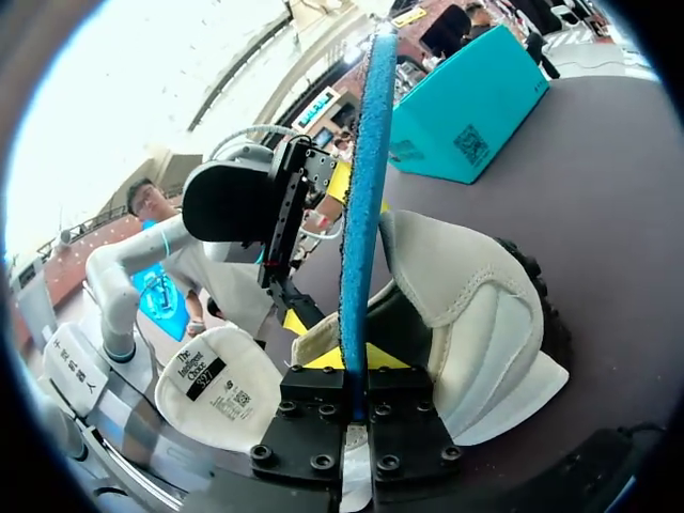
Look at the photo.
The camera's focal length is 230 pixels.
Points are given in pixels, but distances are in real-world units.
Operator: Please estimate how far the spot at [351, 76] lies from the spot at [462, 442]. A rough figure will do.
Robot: About 7.9 m.
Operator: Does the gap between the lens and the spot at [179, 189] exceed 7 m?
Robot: No.
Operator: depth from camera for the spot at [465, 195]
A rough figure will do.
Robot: About 0.3 m.
